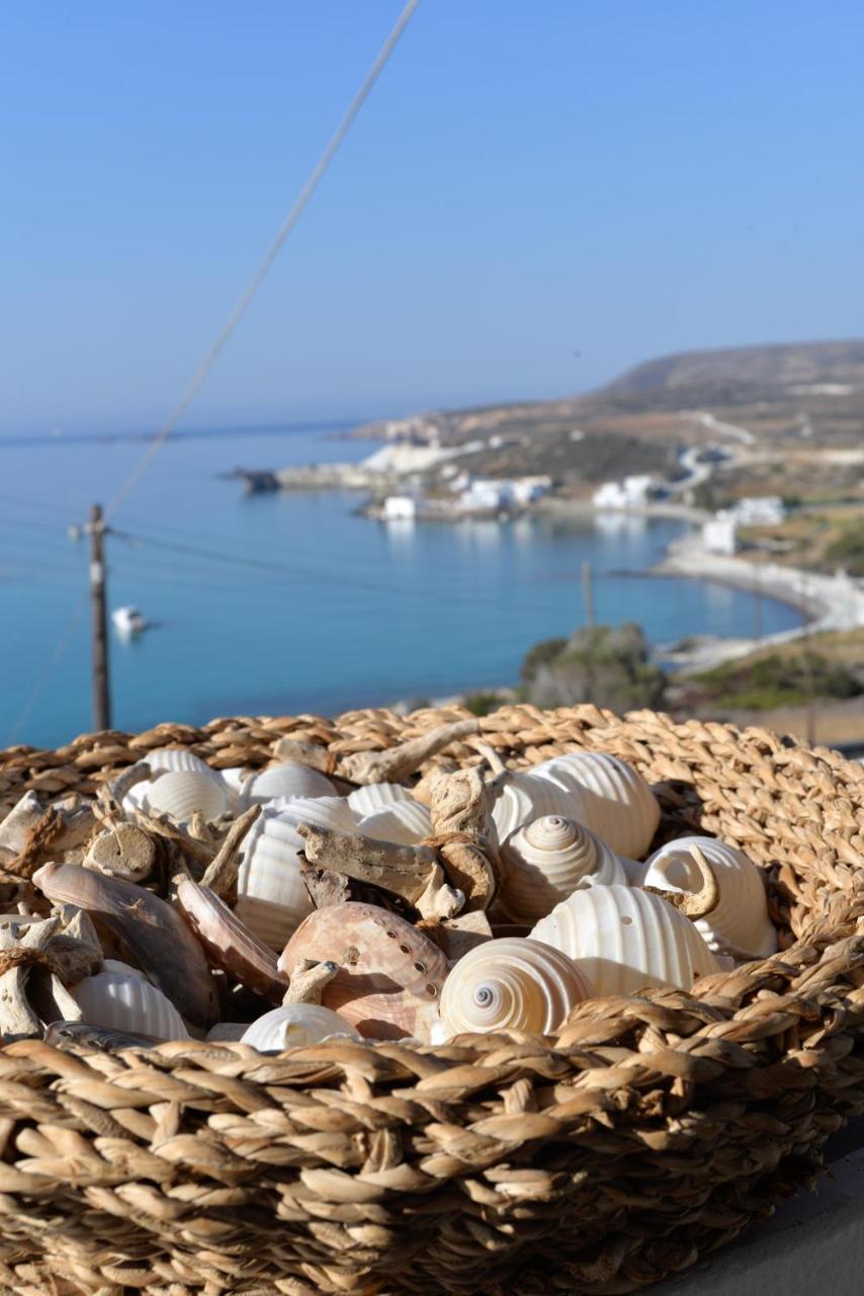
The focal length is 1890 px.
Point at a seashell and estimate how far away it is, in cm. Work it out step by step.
Location: (627, 940)
Edge pixels: (541, 917), (717, 964)
Apparent size = √((717 − 541)² + (964 − 917)²) = 182 px
True size ≈ 8.7 cm
Depth = focal length × true size / apparent size = 1890 × 8.7 / 182 = 90.3 cm
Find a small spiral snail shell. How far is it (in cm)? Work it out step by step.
Location: (512, 988)
Edge pixels: (440, 998), (586, 977)
Apparent size = √((586 − 440)² + (998 − 977)²) = 148 px
True size ≈ 6.5 cm
Depth = focal length × true size / apparent size = 1890 × 6.5 / 148 = 83.0 cm
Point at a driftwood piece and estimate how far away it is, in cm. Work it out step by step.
Location: (384, 867)
Edge pixels: (296, 829), (464, 901)
Apparent size = √((464 − 296)² + (901 − 829)²) = 183 px
True size ≈ 9.4 cm
Depth = focal length × true size / apparent size = 1890 × 9.4 / 183 = 97.1 cm
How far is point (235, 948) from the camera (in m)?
0.956
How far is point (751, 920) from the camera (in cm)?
103.2
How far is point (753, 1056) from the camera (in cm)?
74.4
